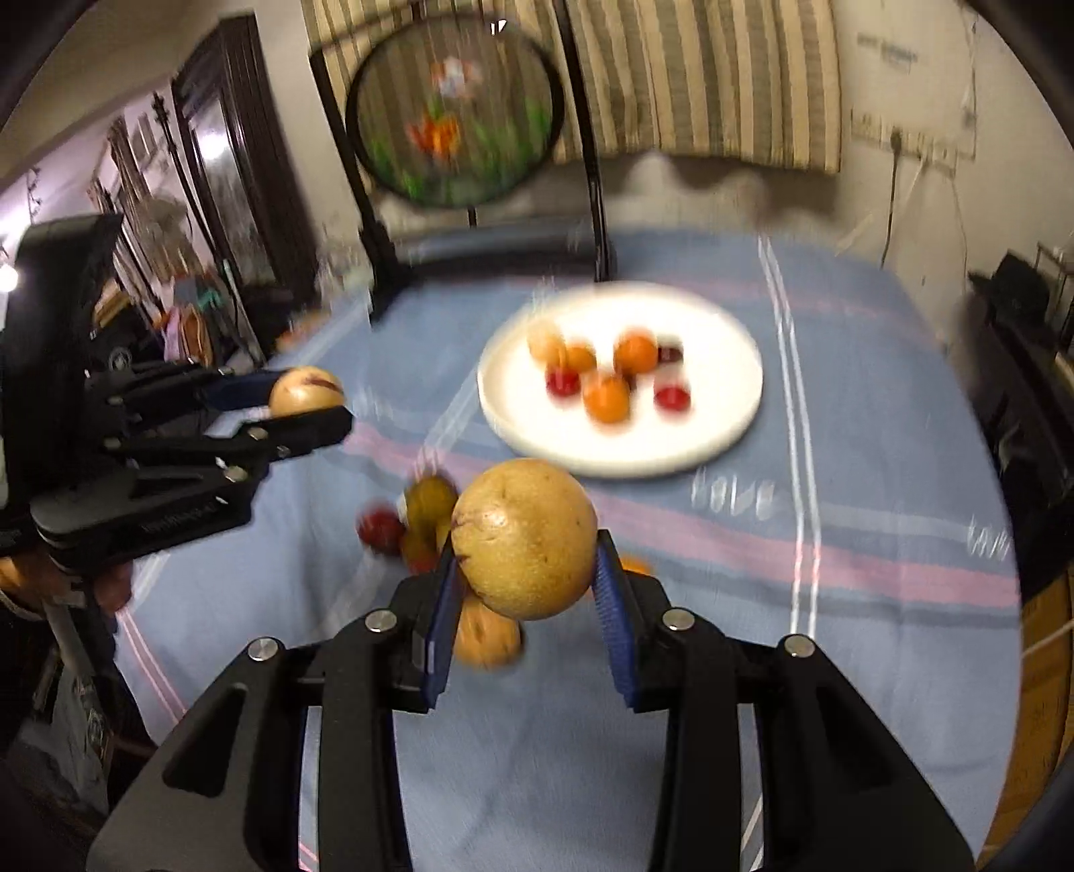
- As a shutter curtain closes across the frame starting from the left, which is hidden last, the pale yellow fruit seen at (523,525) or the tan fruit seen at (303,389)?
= the pale yellow fruit
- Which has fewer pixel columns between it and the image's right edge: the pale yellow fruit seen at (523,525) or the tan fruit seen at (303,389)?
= the pale yellow fruit
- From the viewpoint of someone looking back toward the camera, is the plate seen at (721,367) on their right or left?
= left
